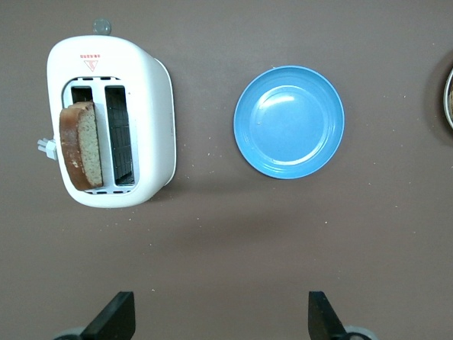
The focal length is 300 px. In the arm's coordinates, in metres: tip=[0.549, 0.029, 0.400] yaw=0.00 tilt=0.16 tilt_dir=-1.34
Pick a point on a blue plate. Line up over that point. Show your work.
Blue plate: pixel (288, 118)
Spot straight below the gripper: (227, 167)
Gap right in the image ≈ 0.114 m
Gap up in the image ≈ 0.088 m
Image right, in the arm's axes = (cos(yaw), sin(yaw)) = (cos(0.00), sin(0.00)) = (1.000, 0.000)
Image up, in the arm's axes = (-sin(yaw), cos(yaw)) = (0.000, 1.000)
Move = gap right × image right + gap up × image up = 0.114 × (1.000, 0.000) + 0.088 × (0.000, 1.000) = (0.114, 0.088) m
New position = tip + move = (0.549, 0.029) + (0.114, 0.088) = (0.663, 0.117) m
Distance to move = √(0.114² + 0.088²) = 0.144 m
Lined up before moving (within 0.02 m)? 0.144 ≥ 0.02, so no
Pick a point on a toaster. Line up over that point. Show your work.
Toaster: pixel (105, 70)
Spot straight below the gripper: (227, 167)
Gap right in the image ≈ -0.145 m
Gap up in the image ≈ 0.154 m
Image right, in the arm's axes = (cos(yaw), sin(yaw)) = (cos(0.00), sin(0.00)) = (1.000, 0.000)
Image up, in the arm's axes = (-sin(yaw), cos(yaw)) = (0.000, 1.000)
Move = gap right × image right + gap up × image up = -0.145 × (1.000, 0.000) + 0.154 × (0.000, 1.000) = (-0.145, 0.154) m
New position = tip + move = (0.549, 0.029) + (-0.145, 0.154) = (0.404, 0.183) m
Distance to move = √((-0.145)² + 0.154²) = 0.212 m
Lined up before moving (within 0.02 m)? 0.212 ≥ 0.02, so no
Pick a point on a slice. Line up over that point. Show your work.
Slice: pixel (78, 133)
Spot straight below the gripper: (227, 167)
Gap right in the image ≈ -0.162 m
Gap up in the image ≈ 0.081 m
Image right, in the arm's axes = (cos(yaw), sin(yaw)) = (cos(0.00), sin(0.00)) = (1.000, 0.000)
Image up, in the arm's axes = (-sin(yaw), cos(yaw)) = (0.000, 1.000)
Move = gap right × image right + gap up × image up = -0.162 × (1.000, 0.000) + 0.081 × (0.000, 1.000) = (-0.162, 0.081) m
New position = tip + move = (0.549, 0.029) + (-0.162, 0.081) = (0.387, 0.110) m
Distance to move = √((-0.162)² + 0.081²) = 0.181 m
Lined up before moving (within 0.02 m)? 0.181 ≥ 0.02, so no
